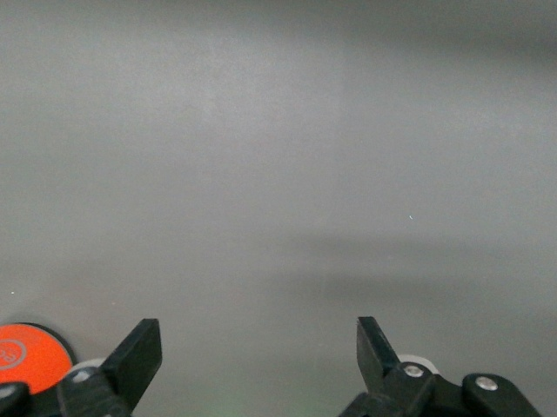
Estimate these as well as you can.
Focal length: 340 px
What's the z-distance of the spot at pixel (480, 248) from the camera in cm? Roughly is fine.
approx. 58 centimetres
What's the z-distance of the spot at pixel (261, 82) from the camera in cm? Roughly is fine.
approx. 54 centimetres
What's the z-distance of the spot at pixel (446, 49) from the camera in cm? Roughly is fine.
approx. 53 centimetres
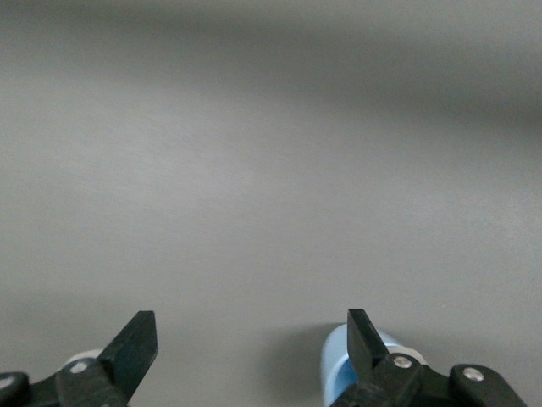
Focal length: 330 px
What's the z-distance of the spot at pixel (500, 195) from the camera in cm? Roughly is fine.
approx. 36 centimetres
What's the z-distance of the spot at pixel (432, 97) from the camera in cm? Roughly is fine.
approx. 38 centimetres
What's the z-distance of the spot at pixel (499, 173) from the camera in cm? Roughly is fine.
approx. 36 centimetres
